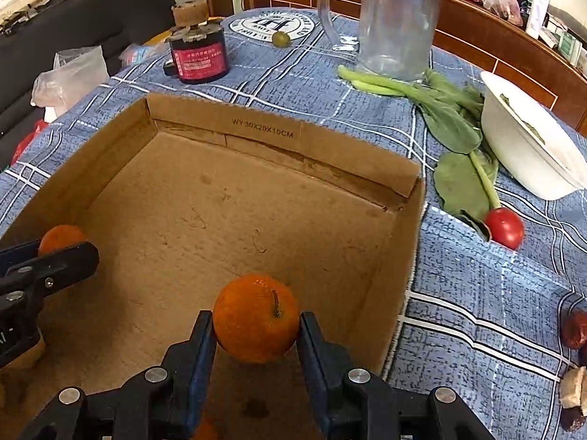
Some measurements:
Input: How wide does the orange seen at (256, 315) measure (mm)? A rough figure will do. Say it as you would aloud.
Output: Thirty-two millimetres.
Input: Estimate depth: the orange seen at (256, 315). I need it in mm. A rough figure will do. Say it as you would aloud.
Output: One hundred three millimetres.
